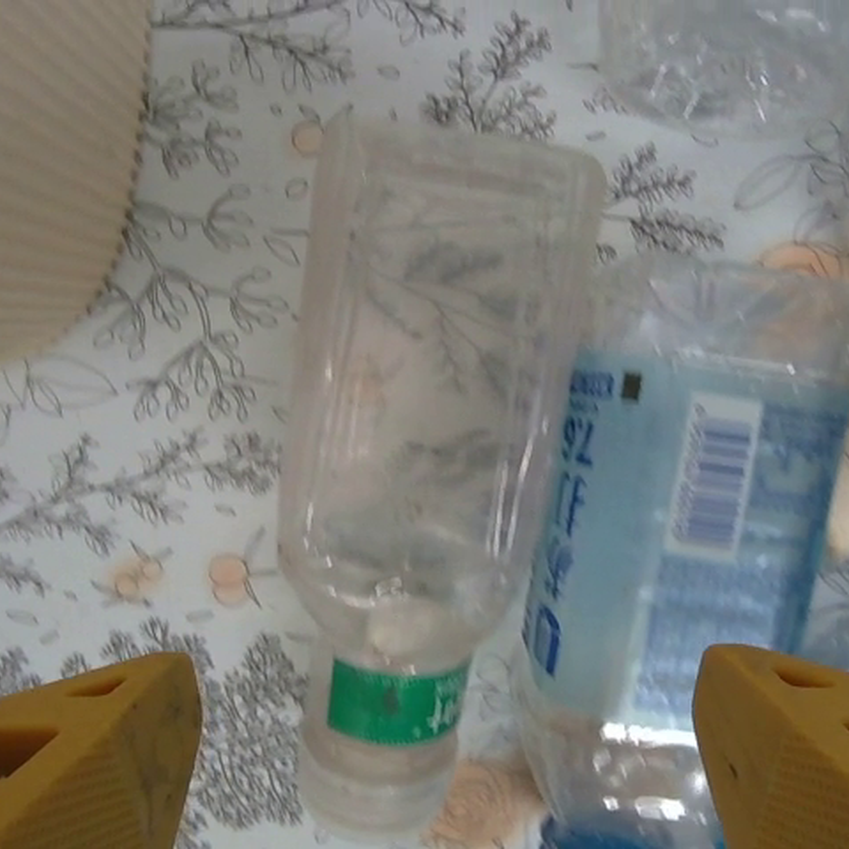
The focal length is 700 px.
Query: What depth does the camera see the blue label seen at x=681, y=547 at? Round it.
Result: Estimated at 14 cm.
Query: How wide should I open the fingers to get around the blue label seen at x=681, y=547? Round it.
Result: Around 6 cm, I'd say.
